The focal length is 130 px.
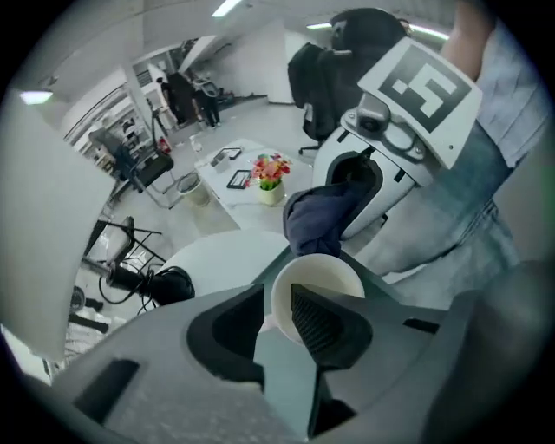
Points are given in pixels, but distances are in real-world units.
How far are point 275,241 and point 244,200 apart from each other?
1.419ft

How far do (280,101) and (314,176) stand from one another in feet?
15.456

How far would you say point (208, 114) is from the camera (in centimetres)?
256.8

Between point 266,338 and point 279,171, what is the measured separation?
0.467 metres

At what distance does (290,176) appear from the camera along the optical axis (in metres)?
0.674

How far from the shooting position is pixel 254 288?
3.71 inches

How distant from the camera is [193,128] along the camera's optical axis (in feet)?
9.167

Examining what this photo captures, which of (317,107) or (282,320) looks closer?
(282,320)

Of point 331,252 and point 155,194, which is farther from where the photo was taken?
point 155,194

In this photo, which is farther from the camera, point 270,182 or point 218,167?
point 218,167

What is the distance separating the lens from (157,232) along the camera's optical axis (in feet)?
3.504

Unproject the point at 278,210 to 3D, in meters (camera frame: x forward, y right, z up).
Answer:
(0.564, 0.006, 0.045)

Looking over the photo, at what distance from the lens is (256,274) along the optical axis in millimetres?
207

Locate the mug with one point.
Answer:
[316, 282]

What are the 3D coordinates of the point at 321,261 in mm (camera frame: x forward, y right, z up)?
(122, 43, -40)

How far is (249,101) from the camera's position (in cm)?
367.7

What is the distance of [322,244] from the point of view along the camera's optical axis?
0.396ft

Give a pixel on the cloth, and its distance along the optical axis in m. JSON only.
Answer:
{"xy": [316, 221], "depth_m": 0.115}

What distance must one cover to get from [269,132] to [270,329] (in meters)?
2.637
